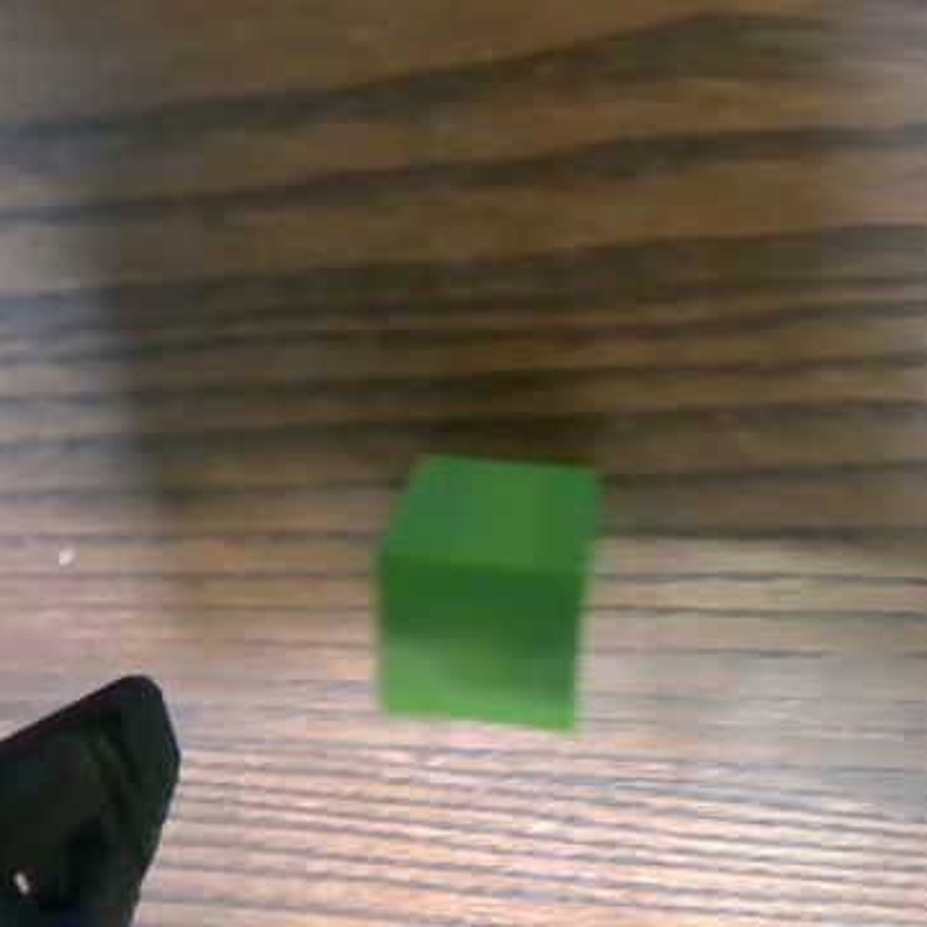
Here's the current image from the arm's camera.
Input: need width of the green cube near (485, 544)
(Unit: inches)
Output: 1.0 inches.
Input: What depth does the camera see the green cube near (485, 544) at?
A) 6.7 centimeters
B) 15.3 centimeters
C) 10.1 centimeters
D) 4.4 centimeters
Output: C
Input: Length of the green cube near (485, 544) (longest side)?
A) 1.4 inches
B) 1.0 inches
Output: A
